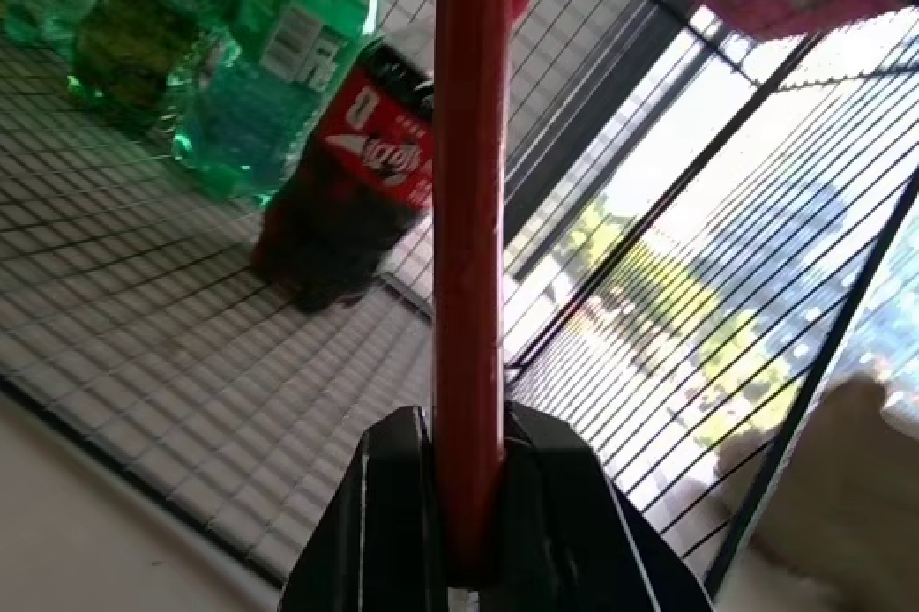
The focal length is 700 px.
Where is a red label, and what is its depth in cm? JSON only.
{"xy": [378, 138], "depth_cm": 27.0}
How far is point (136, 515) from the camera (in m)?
0.17
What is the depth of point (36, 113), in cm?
30.7
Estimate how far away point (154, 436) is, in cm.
19.1
